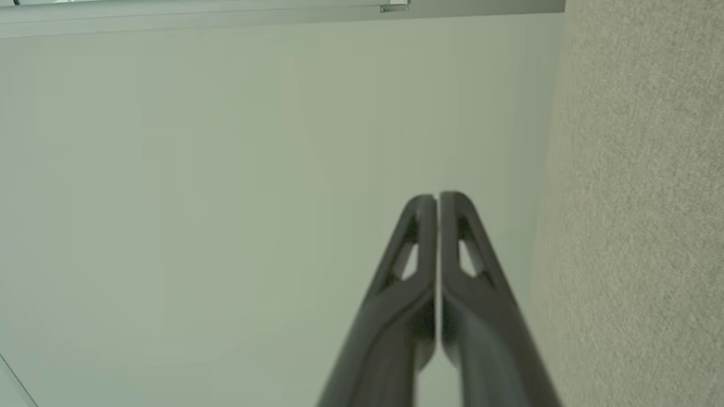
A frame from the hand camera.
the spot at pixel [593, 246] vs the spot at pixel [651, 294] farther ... The spot at pixel [593, 246].
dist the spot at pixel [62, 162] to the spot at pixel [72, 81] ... 12.7 centimetres.
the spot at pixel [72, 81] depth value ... 71.6 centimetres.
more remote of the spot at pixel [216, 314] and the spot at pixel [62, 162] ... The spot at pixel [216, 314].
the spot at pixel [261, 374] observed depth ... 107.0 centimetres.
